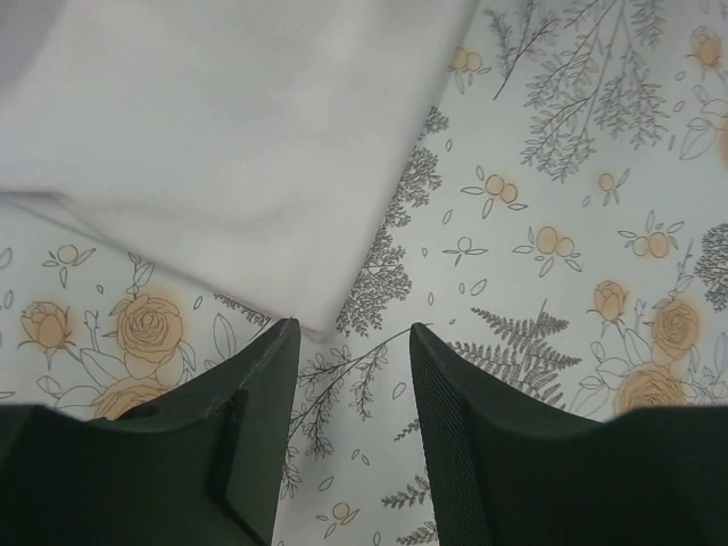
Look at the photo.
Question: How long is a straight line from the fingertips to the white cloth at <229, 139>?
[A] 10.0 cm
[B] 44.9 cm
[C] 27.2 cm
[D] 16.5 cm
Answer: A

